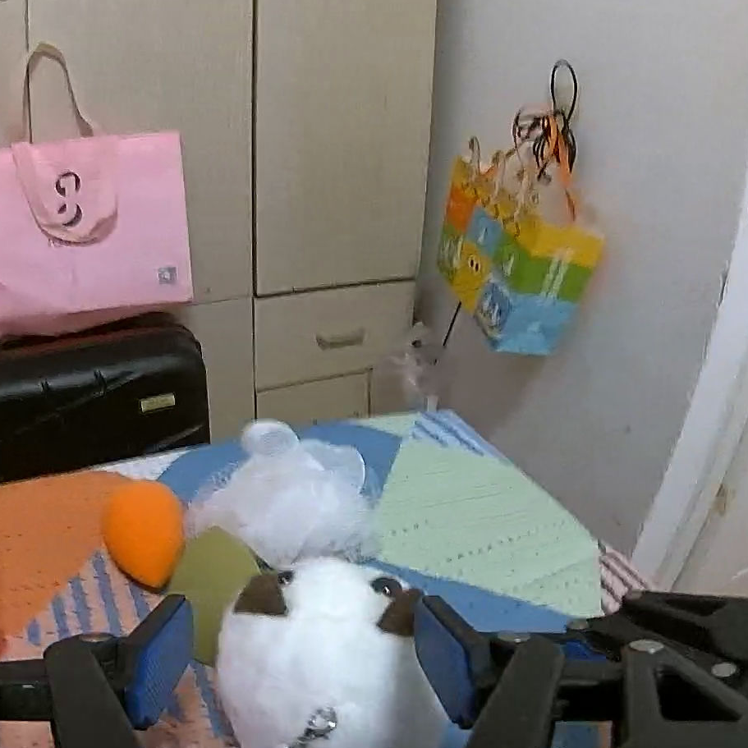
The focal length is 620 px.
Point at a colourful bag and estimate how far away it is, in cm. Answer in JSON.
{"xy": [74, 230], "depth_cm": 74.3}
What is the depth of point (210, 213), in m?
0.928
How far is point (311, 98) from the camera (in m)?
0.883
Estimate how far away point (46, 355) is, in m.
0.774
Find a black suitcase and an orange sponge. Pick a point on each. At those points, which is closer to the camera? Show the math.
Black suitcase: pixel (65, 404), depth ≈ 76.0 cm
Orange sponge: pixel (142, 523), depth ≈ 26.5 cm
Compare the depths: 26.5 < 76.0
Answer: orange sponge
